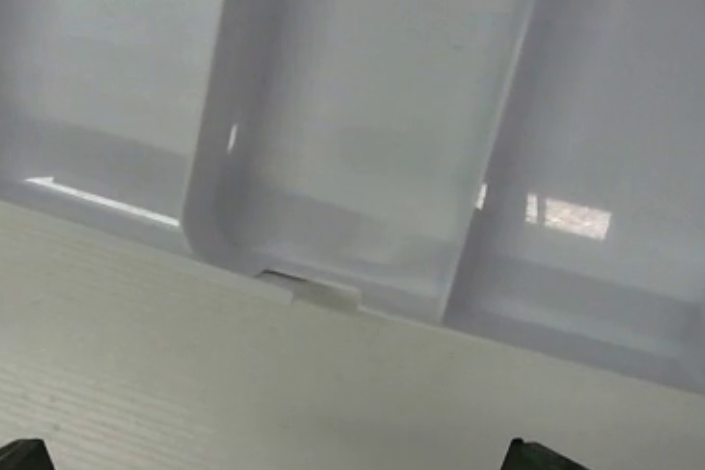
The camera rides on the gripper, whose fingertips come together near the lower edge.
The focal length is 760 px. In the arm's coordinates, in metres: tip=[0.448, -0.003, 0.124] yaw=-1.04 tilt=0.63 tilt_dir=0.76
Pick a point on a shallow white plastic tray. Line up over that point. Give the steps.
Shallow white plastic tray: pixel (316, 270)
Where the gripper would land: (332, 331)
Gap right in the picture ≈ -0.005 m
Gap up in the picture ≈ 0.021 m
Picture right, in the arm's axes = (cos(yaw), sin(yaw)) = (cos(-1.04), sin(-1.04)) = (0.506, -0.862)
Picture up, in the arm's axes = (-sin(yaw), cos(yaw)) = (0.862, 0.506)
Move = gap right * picture right + gap up * picture up = -0.005 * (0.506, -0.862) + 0.021 * (0.862, 0.506) = (0.016, 0.015) m
Goal = tip + move = (0.448, -0.003) + (0.016, 0.015) = (0.464, 0.012) m
Length of the move = sqrt(0.016^2 + 0.015^2) = 0.022 m
Lined up already (within 0.02 m)? 0.022 >= 0.02, so no
